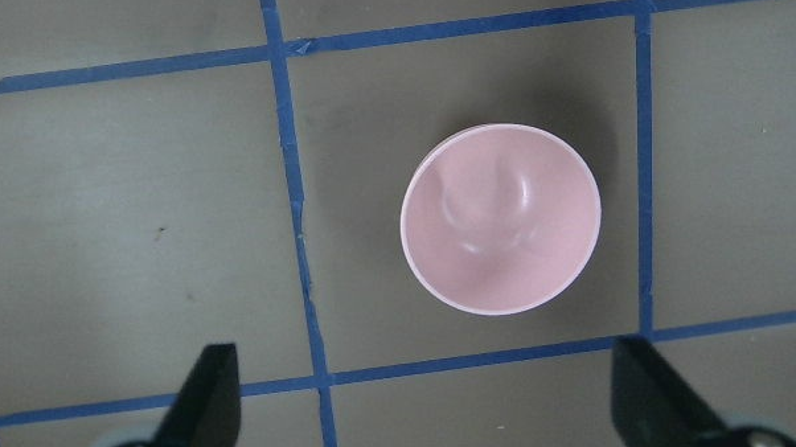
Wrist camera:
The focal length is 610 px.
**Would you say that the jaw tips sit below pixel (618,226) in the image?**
yes

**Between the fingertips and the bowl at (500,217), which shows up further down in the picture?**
the fingertips

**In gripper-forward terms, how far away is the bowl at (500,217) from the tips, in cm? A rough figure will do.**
approximately 26 centimetres

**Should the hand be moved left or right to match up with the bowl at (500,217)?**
right

